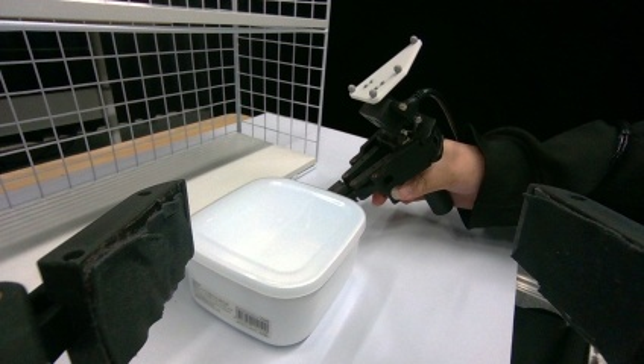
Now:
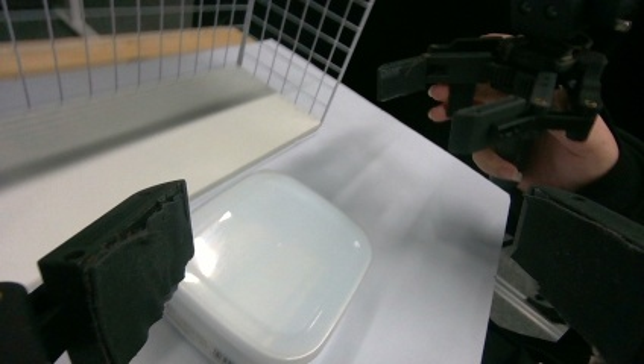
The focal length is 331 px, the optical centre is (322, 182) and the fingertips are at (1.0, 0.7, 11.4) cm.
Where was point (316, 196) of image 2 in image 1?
[309, 187]
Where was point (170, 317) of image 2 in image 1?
[195, 295]
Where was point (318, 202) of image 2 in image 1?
[311, 190]
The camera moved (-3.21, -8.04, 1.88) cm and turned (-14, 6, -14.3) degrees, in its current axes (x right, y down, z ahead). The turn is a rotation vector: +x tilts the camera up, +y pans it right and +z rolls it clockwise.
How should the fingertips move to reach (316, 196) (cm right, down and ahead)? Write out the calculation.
Match in image 1: (309, 187)
Lens distortion: small
With the camera's turn undone = (309, 187) rotated by (14, -6, 14.3) degrees = (283, 97)
Parallax in y = 97 - 196 = -99 px
Pixels from centre = 97 - 182 = -85 px
Depth = (focal length * move down - pixels from centre * move ahead) / parallax = (331 * (-8.04) - (-85) * 1.88) / (-99) = (-2661.24 - (-159.8)) / (-99) = -2501.44 / (-99) = 25.3 cm
Right of the camera = (x - centre x) * depth / focal length = (316 - 322) * 25.3 / 331 = -0.5 cm
Down from the camera = (y - centre y) * depth / focal length = (196 - 182) * 25.3 / 331 = 1.1 cm
From the fingertips = (right, down, depth) - fingertips = (-0.5, 1.1, 25.3) - (1.0, 0.7, 11.4) = (-1.5, 0.4, 13.9) cm
Between the fingers? no
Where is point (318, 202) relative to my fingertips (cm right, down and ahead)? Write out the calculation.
Match in image 1: (311, 190)
Lens distortion: small
With the camera's turn undone = (311, 190) rotated by (14, -6, 14.3) degrees = (284, 101)
Parallax in y = 101 - 202 = -101 px
Pixels from centre = 101 - 182 = -81 px
Depth = (focal length * move down - pixels from centre * move ahead) / parallax = (331 * (-8.04) - (-81) * 1.88) / (-101) = (-2661.24 - (-152.28)) / (-101) = -2508.96 / (-101) = 24.8 cm
Right of the camera = (x - centre x) * depth / focal length = (318 - 322) * 24.8 / 331 = -0.3 cm
Down from the camera = (y - centre y) * depth / focal length = (202 - 182) * 24.8 / 331 = 1.5 cm
From the fingertips = (right, down, depth) - fingertips = (-0.3, 1.5, 24.8) - (1.0, 0.7, 11.4) = (-1.3, 0.8, 13.4) cm
Between the fingers? no
